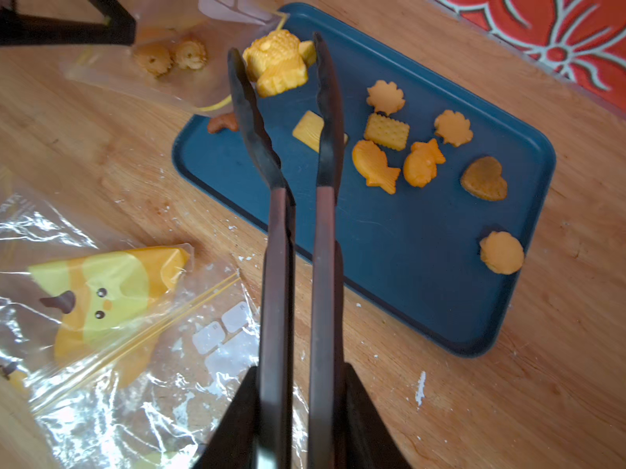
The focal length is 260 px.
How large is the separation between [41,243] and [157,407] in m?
0.164

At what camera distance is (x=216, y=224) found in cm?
27.8

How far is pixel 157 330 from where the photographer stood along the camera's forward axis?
234 mm

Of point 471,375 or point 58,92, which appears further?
point 58,92

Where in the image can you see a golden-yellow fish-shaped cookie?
(276, 61)

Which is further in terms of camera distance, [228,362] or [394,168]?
[394,168]

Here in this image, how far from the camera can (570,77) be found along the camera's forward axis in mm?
378

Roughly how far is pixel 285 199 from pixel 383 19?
39.2 cm

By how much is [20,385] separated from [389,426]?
1.017 ft

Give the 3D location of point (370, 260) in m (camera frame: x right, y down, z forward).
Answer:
(0.059, 0.025, 0.281)

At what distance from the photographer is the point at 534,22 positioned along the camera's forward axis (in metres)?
0.362

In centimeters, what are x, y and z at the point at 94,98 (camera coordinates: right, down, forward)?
(-25.9, -15.1, 29.6)

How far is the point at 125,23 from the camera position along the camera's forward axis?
164 mm

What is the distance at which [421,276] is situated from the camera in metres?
0.283

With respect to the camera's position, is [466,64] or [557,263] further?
[466,64]

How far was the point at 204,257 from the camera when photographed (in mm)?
269

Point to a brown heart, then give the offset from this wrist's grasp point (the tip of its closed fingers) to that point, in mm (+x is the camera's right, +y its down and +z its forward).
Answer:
[484,178], offset (194, -108, 204)

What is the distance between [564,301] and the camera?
0.979 ft

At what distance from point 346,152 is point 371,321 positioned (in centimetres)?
17.6

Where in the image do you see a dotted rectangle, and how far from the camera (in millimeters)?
(386, 130), 305 millimeters

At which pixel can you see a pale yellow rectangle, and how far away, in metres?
[309, 130], 0.297 metres
